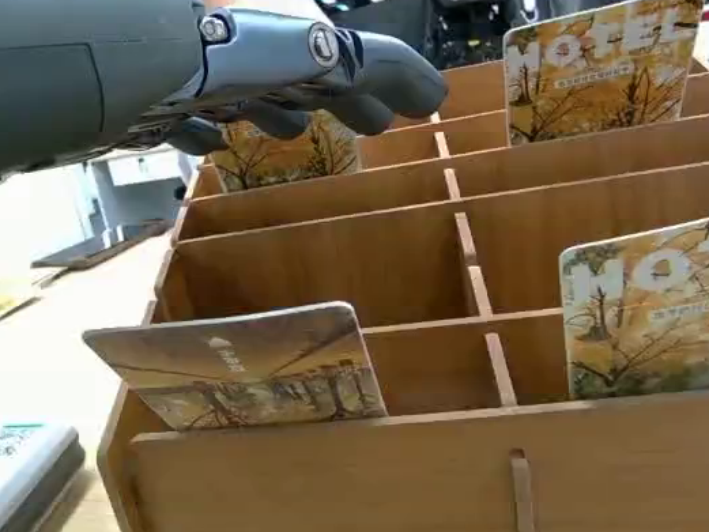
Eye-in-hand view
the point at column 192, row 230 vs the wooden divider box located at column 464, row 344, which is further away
The point at column 192, row 230

